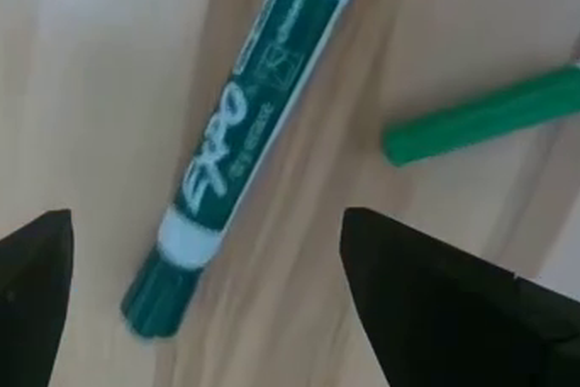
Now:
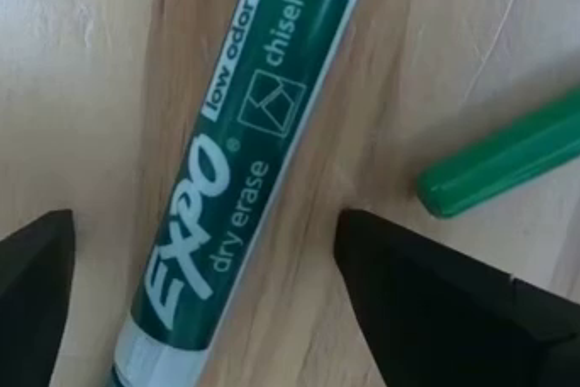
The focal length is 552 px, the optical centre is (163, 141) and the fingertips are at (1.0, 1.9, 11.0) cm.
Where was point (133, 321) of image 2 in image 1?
[173, 206]
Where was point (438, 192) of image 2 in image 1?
[397, 142]
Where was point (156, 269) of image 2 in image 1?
[192, 171]
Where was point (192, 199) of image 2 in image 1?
[220, 126]
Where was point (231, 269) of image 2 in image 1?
[241, 176]
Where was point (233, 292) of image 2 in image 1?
[242, 194]
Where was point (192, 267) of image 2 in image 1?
[216, 171]
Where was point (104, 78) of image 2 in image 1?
[172, 31]
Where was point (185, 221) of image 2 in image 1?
[213, 140]
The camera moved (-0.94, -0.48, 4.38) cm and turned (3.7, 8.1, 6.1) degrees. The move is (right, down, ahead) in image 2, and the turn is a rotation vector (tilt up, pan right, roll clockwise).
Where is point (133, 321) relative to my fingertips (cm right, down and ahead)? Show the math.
Same point in image 1: (173, 206)
Lens distortion: small
With the camera's turn undone = (173, 206) rotated by (-3.7, -8.1, -6.1) degrees = (103, 246)
Disparity in y = 246 - 321 = -75 px
Pixels from centre = 246 - 141 = 105 px
Depth = (focal length * move down - pixels from centre * move ahead) / disparity = (552 * (-0.48) - 105 * 4.38) / (-75) = (-264.96 - 459.9) / (-75) = -724.86 / (-75) = 9.7 cm
Right of the camera = (x - centre x) * depth / focal length = (133 - 163) * 9.7 / 552 = -0.5 cm
Down from the camera = (y - centre y) * depth / focal length = (321 - 141) * 9.7 / 552 = 3.2 cm
Offset = (right, down, depth) - fingertips = (-0.5, 3.2, 9.7) - (1.0, 1.9, 11.0) = (-1.5, 1.3, -1.3) cm
If I closed now, would that point be between the fingertips? yes
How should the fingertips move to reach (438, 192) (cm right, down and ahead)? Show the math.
Same point in image 1: (397, 142)
Lens distortion: small
With the camera's turn undone = (397, 142) rotated by (-3.7, -8.1, -6.1) degrees = (311, 157)
Disparity in x = 311 - 438 = -127 px
Pixels from centre = 311 - 163 = 148 px
Depth = (focal length * move right - pixels from centre * move ahead) / disparity = (552 * (-0.94) - 148 * 4.38) / (-127) = (-518.88 - 648.24) / (-127) = -1167.12 / (-127) = 9.2 cm
Right of the camera = (x - centre x) * depth / focal length = (438 - 163) * 9.2 / 552 = 4.6 cm
Down from the camera = (y - centre y) * depth / focal length = (192 - 141) * 9.2 / 552 = 0.8 cm
Offset = (right, down, depth) - fingertips = (4.6, 0.8, 9.2) - (1.0, 1.9, 11.0) = (3.6, -1.1, -1.8) cm
If I closed now, would that point be between the fingertips? maybe
